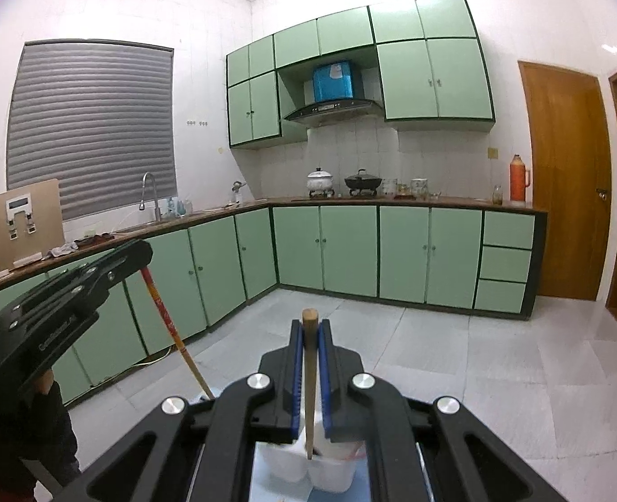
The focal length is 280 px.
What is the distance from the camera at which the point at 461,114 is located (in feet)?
4.758

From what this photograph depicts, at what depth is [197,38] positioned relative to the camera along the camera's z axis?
1.911 m

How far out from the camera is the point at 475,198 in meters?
1.899

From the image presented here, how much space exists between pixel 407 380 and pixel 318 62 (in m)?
2.374

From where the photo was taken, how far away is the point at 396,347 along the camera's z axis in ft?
4.821

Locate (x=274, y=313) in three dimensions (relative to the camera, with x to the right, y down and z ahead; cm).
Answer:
(-25.9, 46.8, 202.7)

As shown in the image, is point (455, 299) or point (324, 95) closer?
point (455, 299)

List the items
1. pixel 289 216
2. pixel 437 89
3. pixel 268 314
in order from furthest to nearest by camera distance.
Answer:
1. pixel 289 216
2. pixel 268 314
3. pixel 437 89

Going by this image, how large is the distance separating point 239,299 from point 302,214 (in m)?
0.834

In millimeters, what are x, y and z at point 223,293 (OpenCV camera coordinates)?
(-614, 299, 1894)

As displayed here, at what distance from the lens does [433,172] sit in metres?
2.052

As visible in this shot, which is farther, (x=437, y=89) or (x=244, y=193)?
(x=244, y=193)

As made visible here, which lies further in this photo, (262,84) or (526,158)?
(262,84)

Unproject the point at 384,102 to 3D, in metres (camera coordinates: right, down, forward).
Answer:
(0.538, -1.060, 1.693)

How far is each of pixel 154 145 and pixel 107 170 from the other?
1.495ft

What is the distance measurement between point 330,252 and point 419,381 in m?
1.226

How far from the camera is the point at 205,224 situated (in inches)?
67.70

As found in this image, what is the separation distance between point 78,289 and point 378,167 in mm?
2427

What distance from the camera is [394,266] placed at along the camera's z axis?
1.898m

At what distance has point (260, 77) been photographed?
2132 millimetres

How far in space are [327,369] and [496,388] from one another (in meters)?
1.421

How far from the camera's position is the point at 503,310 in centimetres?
152.5

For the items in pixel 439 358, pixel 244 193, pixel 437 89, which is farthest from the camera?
pixel 244 193
